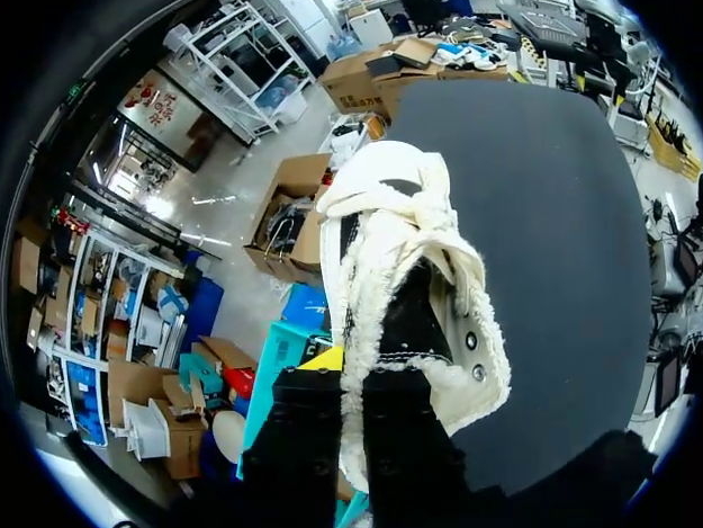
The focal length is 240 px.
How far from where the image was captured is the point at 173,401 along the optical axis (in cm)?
103.3

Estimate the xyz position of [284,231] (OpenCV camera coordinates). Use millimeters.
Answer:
(-392, -189, 1336)

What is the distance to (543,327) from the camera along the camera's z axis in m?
0.28

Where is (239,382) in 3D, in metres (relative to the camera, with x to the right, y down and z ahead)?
(-0.667, 0.704, 1.173)

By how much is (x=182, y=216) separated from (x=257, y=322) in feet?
8.80

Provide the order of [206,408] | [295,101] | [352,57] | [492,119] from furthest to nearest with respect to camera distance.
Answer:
[295,101] > [352,57] > [206,408] > [492,119]

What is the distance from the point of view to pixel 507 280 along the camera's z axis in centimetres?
33.6

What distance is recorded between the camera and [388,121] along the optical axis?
62.40 inches

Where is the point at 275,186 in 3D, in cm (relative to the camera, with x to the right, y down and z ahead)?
(-51.2, -51.7, 147.4)

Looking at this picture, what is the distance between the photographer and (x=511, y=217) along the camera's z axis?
1.191 feet

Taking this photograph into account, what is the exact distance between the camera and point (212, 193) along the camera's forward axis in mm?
2809

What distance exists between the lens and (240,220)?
220.3 cm

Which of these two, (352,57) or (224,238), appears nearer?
(352,57)

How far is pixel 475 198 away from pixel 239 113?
124.08 inches

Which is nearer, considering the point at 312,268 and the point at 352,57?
the point at 312,268

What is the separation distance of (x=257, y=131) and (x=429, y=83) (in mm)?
2889

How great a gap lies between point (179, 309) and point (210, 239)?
103.7 cm

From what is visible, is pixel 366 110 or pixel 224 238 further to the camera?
pixel 224 238

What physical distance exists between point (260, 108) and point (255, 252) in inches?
87.40

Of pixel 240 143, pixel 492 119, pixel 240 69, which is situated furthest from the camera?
pixel 240 143

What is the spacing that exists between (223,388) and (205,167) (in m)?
3.74

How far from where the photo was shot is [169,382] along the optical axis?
1154 millimetres

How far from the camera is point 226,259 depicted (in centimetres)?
208.2
